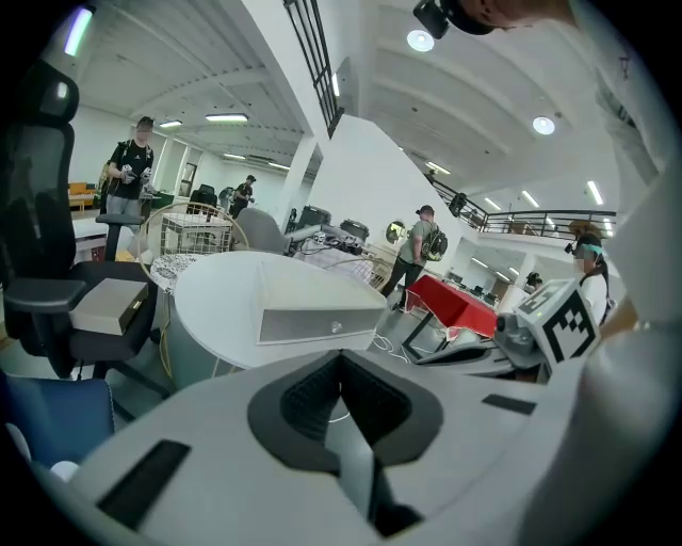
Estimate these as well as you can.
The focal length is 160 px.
| 3D distance between the spot at pixel (257,131) and the spot at pixel (323,240) (meters) | 4.3 |
| point-to-point distance the spot at pixel (319,144)–the spot at pixel (286,211) (meters) | 1.7 |
| the spot at pixel (355,298) distance from lens (meters) | 0.3 |
| the spot at pixel (257,131) depth from viewpoint (meters) | 3.1 |
